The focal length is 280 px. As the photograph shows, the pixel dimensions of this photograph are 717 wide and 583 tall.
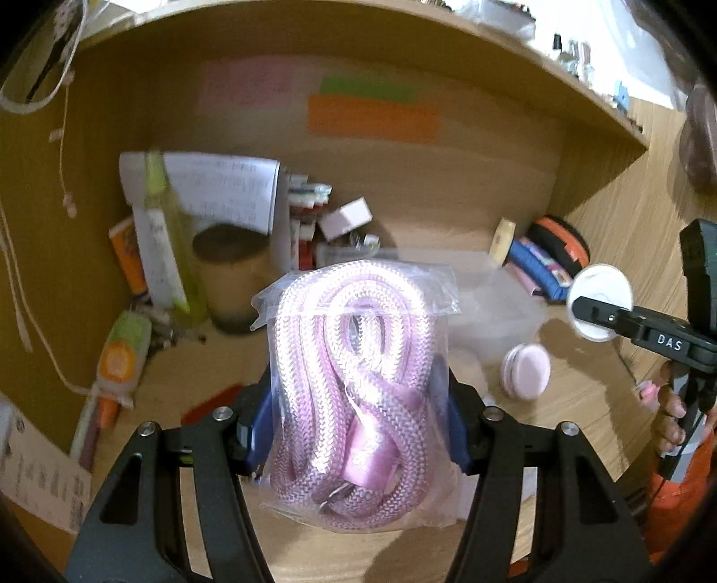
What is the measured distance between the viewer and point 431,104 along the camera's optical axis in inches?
13.69

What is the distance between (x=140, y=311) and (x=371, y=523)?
1.155 ft

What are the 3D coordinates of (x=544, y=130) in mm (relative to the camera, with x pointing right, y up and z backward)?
(378, 329, -395)

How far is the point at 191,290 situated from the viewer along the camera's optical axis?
0.889ft

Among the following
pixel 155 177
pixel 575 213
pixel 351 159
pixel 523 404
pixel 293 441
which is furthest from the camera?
pixel 575 213

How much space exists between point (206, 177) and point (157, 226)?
6.9 cm

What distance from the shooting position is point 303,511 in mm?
74

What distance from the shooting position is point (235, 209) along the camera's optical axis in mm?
225

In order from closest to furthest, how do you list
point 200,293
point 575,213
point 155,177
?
point 155,177, point 200,293, point 575,213

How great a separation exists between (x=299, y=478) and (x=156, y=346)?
0.934ft

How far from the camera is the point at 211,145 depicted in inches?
12.29

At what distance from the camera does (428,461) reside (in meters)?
0.080

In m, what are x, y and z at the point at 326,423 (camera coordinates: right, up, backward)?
(-0.011, -0.043, -0.084)

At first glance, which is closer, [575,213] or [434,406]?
[434,406]

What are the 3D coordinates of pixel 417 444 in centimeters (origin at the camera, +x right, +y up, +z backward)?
(1.9, -5.0, -8.0)

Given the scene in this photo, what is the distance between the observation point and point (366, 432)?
0.273 feet

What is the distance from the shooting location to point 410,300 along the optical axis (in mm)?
105

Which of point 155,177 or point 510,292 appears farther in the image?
point 510,292

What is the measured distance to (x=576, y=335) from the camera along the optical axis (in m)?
0.365

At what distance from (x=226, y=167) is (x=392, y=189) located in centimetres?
28.8

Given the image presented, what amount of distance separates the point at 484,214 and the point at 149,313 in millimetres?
582

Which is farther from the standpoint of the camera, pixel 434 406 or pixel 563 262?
pixel 563 262

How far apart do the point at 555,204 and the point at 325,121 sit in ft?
1.650
